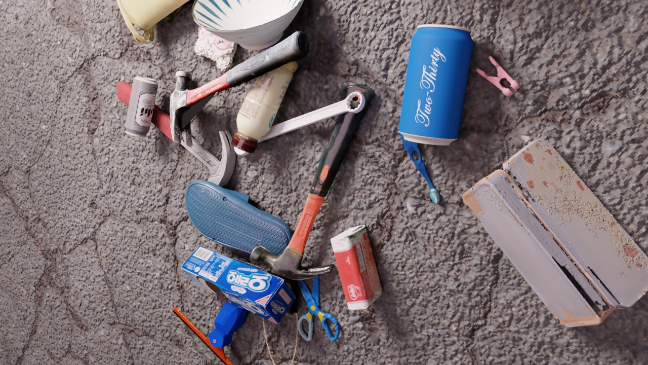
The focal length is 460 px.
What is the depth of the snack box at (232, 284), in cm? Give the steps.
Endpoints: (187, 258), (291, 305)
Physical size ≈ 19.8 cm
Size in pixels = √((291 - 187)² + (305 - 258)²) = 114 px
Distance from the camera = focal length × physical size / size in pixels = 460 × 19.8 / 114 = 79.9 cm
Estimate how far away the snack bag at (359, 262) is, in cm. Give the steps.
Endpoints: (347, 229), (367, 307)
Physical size ≈ 12.3 cm
Size in pixels = √((367 - 347)² + (307 - 229)²) = 81 px
Distance from the camera = focal length × physical size / size in pixels = 460 × 12.3 / 81 = 69.9 cm
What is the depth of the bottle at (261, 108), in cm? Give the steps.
Endpoints: (281, 66), (242, 155)
Physical size ≈ 15.5 cm
Size in pixels = √((281 - 242)² + (155 - 66)²) = 97 px
Distance from the camera = focal length × physical size / size in pixels = 460 × 15.5 / 97 = 73.5 cm
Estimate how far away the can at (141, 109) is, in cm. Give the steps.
Endpoints: (146, 77), (136, 135)
Physical size ≈ 11.0 cm
Size in pixels = √((146 - 136)² + (135 - 77)²) = 59 px
Distance from the camera = focal length × physical size / size in pixels = 460 × 11.0 / 59 = 85.8 cm
